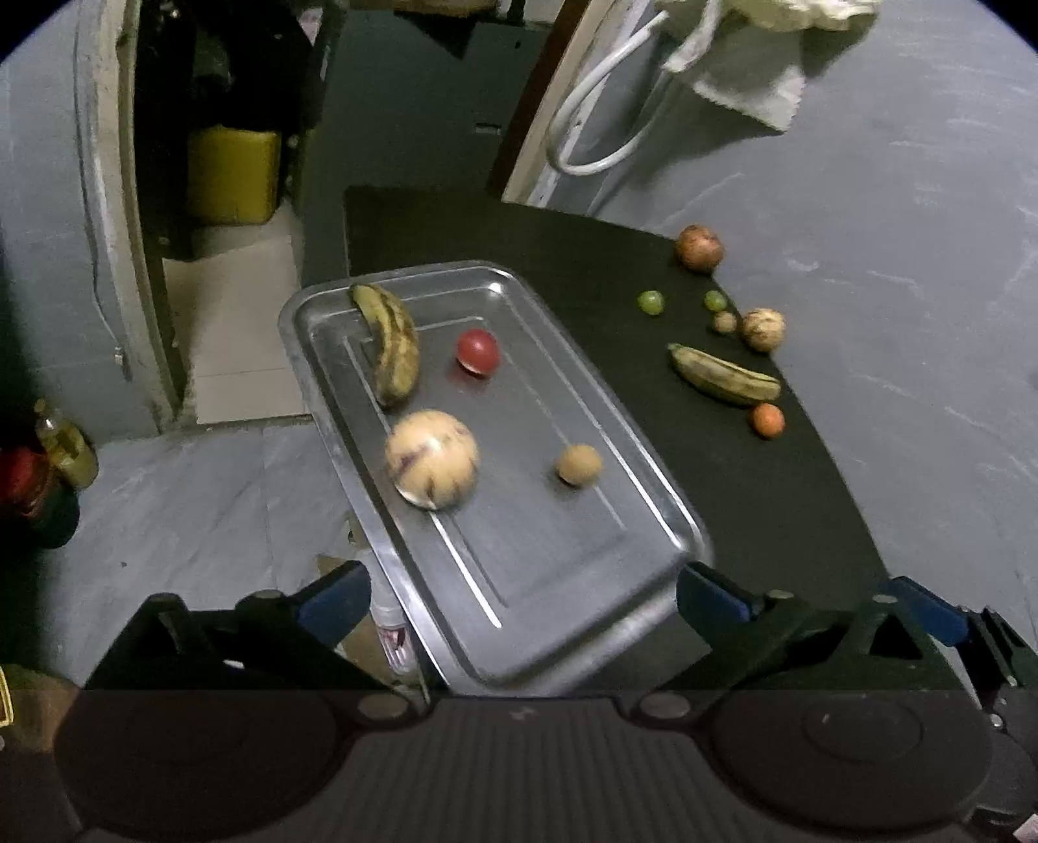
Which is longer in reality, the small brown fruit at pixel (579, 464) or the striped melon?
the striped melon
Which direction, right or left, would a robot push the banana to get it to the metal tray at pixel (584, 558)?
right
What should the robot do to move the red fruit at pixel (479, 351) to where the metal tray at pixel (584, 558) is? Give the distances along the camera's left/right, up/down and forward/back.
right 6.9 cm, down 13.6 cm, back 3.3 cm
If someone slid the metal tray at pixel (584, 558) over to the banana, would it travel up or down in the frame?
up
